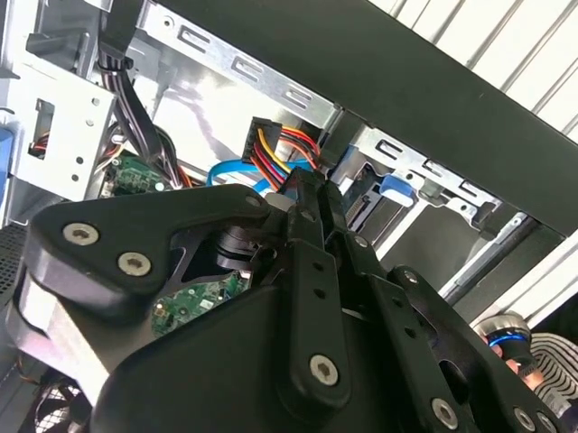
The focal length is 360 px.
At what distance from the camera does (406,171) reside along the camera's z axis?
0.173 m

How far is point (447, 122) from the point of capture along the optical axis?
0.146 metres

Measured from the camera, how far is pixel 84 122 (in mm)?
155

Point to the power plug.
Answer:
(271, 144)

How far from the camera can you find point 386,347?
0.084m

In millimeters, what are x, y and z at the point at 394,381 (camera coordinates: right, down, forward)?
(23, 36, 77)

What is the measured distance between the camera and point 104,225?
7.8cm

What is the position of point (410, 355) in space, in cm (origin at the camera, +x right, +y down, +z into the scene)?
(2.7, 3.2, 7.9)

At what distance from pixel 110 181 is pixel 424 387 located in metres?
0.328

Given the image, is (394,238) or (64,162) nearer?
(64,162)

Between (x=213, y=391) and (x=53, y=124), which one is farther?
(x=53, y=124)

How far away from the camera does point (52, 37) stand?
0.495 ft

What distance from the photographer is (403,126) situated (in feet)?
0.484

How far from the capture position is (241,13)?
0.127 m

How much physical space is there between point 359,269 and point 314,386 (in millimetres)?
59

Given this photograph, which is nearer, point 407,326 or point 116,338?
point 116,338

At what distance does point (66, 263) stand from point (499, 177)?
16.7 cm

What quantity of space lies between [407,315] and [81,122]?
5.98 inches
